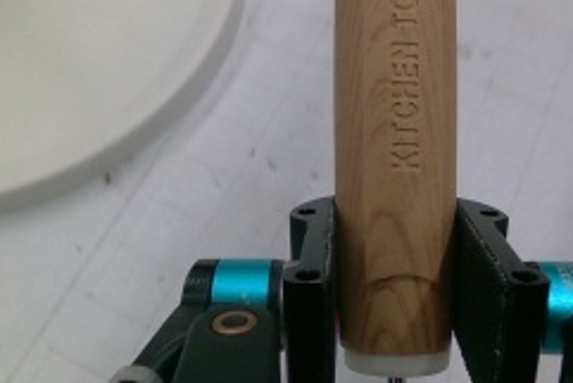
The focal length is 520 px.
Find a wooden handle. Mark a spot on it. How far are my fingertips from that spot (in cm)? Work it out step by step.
Where the fingertips would meet: pixel (389, 253), depth ≈ 11.4 cm
Wooden handle: pixel (395, 22), depth ≈ 9.6 cm
Forward = object depth - fingertip depth = 9.6 - 11.4 = -1.8 cm
Right of the fingertips ≈ 0.0 cm
Down from the fingertips ≈ -4.4 cm
Total distance = sqrt(forward^2 + right^2 + down^2) = sqrt((-1.8)^2 + 0.0^2 + (-4.4)^2) = 4.8 cm
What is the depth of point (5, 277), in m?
0.171
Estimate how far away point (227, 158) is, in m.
0.190
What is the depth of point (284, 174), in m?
0.189
